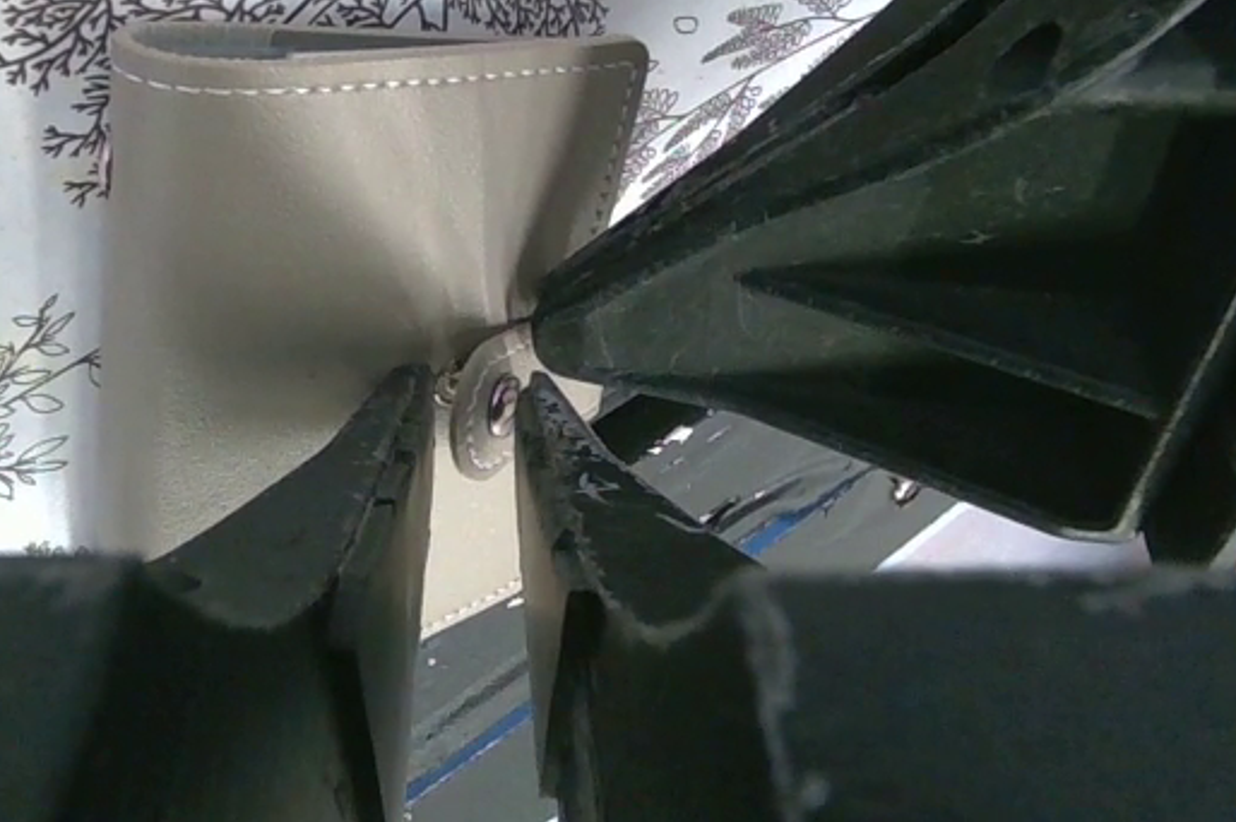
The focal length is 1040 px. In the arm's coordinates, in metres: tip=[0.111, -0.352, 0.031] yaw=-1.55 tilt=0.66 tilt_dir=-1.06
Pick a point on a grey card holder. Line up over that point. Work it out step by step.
Grey card holder: at (361, 176)
Going straight down, the gripper lands at: (468, 391)
Offset right in the image ≈ -0.012 m
Offset up in the image ≈ 0.037 m
Image right, in the arm's axes = (cos(yaw), sin(yaw)) = (cos(-1.55), sin(-1.55)) = (0.021, -1.000)
Image up, in the arm's axes = (-sin(yaw), cos(yaw)) = (1.000, 0.021)
Move = offset right × image right + offset up × image up = -0.012 × (0.021, -1.000) + 0.037 × (1.000, 0.021) = (0.037, 0.013) m
Target = tip + move = (0.111, -0.352) + (0.037, 0.013) = (0.148, -0.339) m
Length of the move = √(0.037² + 0.013²) = 0.039 m
Already lined up (within 0.02 m)? 0.039 ≥ 0.02, so no
